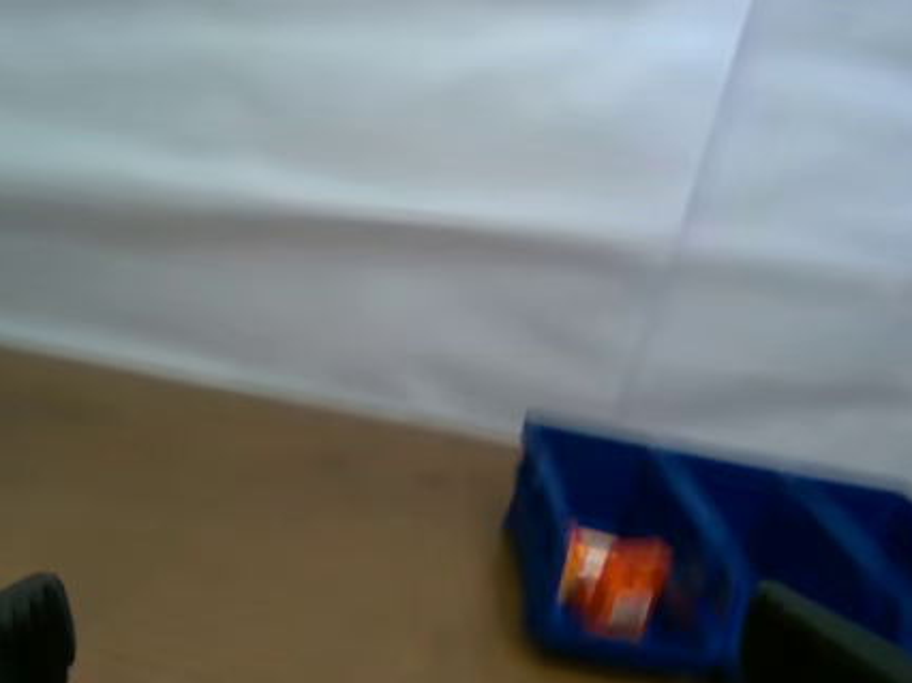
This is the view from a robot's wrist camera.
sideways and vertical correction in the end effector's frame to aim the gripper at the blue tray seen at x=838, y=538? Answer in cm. Right 25.9 centimetres; down 21.2 centimetres
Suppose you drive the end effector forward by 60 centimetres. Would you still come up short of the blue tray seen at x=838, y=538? No
